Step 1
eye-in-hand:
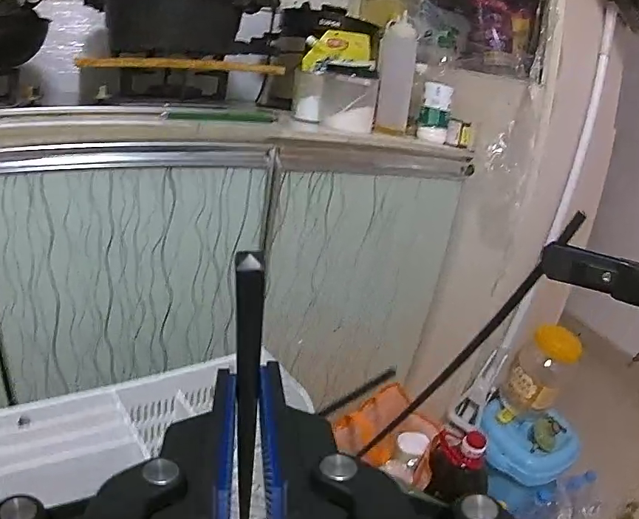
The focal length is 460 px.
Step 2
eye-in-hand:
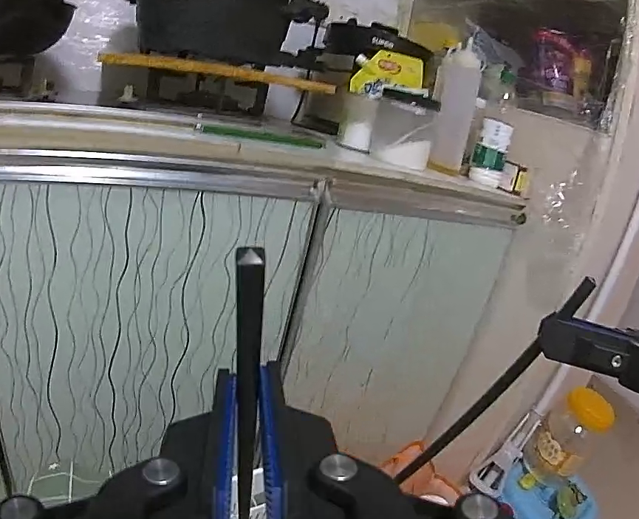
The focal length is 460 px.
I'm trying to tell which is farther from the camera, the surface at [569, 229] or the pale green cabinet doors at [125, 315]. surface at [569, 229]
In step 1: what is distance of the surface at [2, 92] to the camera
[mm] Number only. 709
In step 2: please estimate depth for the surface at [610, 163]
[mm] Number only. 645
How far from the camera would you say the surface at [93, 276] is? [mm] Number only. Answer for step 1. 632
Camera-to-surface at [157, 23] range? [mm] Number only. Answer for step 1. 731
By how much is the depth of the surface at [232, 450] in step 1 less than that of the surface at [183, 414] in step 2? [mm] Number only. 585
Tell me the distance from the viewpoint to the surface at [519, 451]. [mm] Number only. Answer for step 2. 794
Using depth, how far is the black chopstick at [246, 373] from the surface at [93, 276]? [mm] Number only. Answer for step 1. 615
